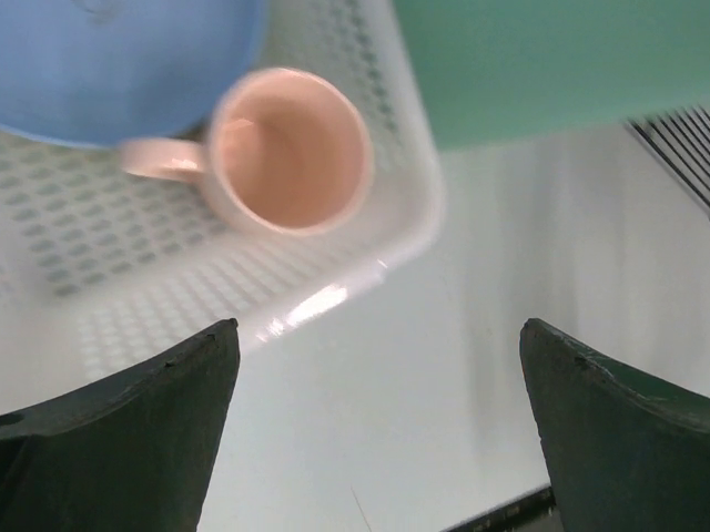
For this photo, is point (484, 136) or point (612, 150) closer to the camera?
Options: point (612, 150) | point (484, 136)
point (484, 136)

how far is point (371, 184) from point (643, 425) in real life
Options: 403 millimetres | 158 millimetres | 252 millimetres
252 millimetres

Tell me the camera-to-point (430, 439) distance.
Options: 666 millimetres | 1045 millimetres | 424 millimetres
424 millimetres

